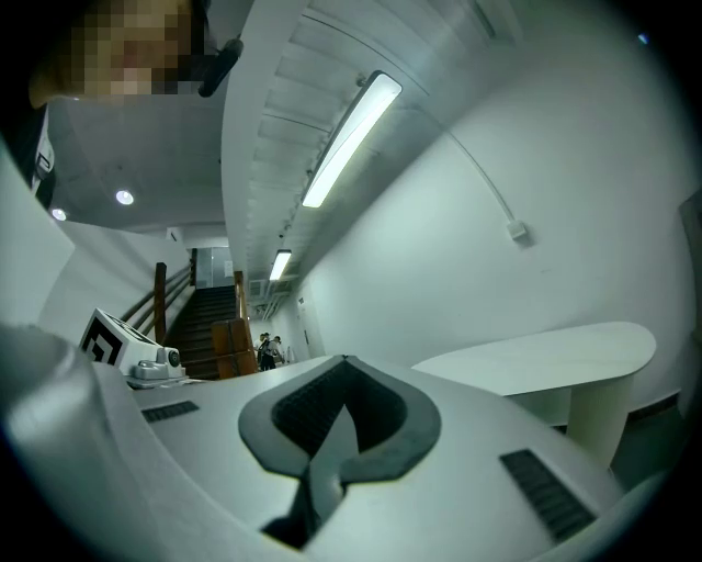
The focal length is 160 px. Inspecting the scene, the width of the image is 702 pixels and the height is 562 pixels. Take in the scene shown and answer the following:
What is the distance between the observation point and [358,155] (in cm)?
133.6

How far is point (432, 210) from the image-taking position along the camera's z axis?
3.404ft

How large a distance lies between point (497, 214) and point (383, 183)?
3.195ft

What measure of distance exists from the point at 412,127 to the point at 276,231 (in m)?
1.98

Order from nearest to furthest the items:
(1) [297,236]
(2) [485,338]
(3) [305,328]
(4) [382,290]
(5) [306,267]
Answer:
(2) [485,338], (4) [382,290], (1) [297,236], (5) [306,267], (3) [305,328]

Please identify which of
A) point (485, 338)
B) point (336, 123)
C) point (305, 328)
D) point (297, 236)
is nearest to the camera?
point (485, 338)

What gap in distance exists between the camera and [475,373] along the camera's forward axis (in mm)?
560

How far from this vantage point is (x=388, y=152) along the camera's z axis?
1246 millimetres

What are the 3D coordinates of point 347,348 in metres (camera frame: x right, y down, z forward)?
(-0.071, 0.989, 2.215)

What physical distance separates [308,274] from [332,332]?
1.18 m

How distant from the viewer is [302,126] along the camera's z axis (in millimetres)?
950

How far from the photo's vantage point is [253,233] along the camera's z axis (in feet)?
6.58

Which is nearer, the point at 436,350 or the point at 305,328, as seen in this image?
the point at 436,350

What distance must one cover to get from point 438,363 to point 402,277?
722mm

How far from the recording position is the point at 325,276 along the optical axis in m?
2.50

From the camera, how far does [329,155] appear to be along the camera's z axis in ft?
3.10

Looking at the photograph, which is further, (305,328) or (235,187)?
(305,328)

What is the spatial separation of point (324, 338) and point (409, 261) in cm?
221.1

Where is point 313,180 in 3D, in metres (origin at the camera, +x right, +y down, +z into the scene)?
(-0.295, -0.735, 1.132)

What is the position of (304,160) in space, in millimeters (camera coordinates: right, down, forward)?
(-421, -1030, 1254)

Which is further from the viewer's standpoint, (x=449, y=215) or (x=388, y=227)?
(x=388, y=227)

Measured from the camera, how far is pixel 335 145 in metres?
0.88

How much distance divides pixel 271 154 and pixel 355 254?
4.111 feet
